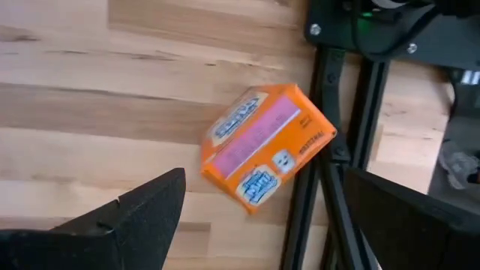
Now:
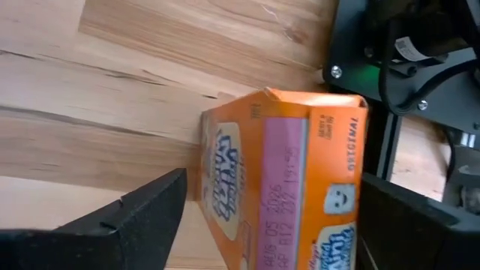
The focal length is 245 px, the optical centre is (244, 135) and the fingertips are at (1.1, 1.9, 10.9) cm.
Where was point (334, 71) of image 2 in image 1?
[313, 29]
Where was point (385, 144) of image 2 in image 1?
[371, 92]
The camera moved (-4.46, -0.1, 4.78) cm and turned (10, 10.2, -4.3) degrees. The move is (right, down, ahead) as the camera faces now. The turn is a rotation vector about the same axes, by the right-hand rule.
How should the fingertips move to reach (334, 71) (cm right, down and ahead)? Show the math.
In image 1: (313, 29)
Lens distortion: small
With the camera's turn undone = (313, 29) rotated by (-10, -10.2, 4.3) degrees = (271, 83)
Disparity in x = 271 - 334 = -63 px
Pixels from centre = 271 - 244 = 27 px
Depth = (focal length * move right - pixels from centre * move ahead) / disparity = (245 * (-4.46) - 27 * 4.78) / (-63) = (-1092.7 - 129.06) / (-63) = -1221.76 / (-63) = 19.4 cm
Right of the camera = (x - centre x) * depth / focal length = (334 - 244) * 19.4 / 245 = 7.1 cm
Down from the camera = (y - centre y) * depth / focal length = (71 - 135) * 19.4 / 245 = -5.1 cm
Offset = (right, down, depth) - fingertips = (7.1, -5.1, 19.4) - (1.1, 1.9, 10.9) = (6.0, -7.0, 8.5) cm
Between the fingers? no
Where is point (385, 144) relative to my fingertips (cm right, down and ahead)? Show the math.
In image 1: (371, 92)
Lens distortion: small
With the camera's turn undone = (371, 92) rotated by (-10, -10.2, 4.3) degrees = (320, 144)
Disparity in x = 320 - 385 = -65 px
Pixels from centre = 320 - 244 = 76 px
Depth = (focal length * move right - pixels from centre * move ahead) / disparity = (245 * (-4.46) - 76 * 4.78) / (-65) = (-1092.7 - 363.28) / (-65) = -1455.98 / (-65) = 22.4 cm
Right of the camera = (x - centre x) * depth / focal length = (385 - 244) * 22.4 / 245 = 12.9 cm
Down from the camera = (y - centre y) * depth / focal length = (144 - 135) * 22.4 / 245 = 0.8 cm
Offset = (right, down, depth) - fingertips = (12.9, 0.8, 22.4) - (1.1, 1.9, 10.9) = (11.8, -1.1, 11.5) cm
Between the fingers? no
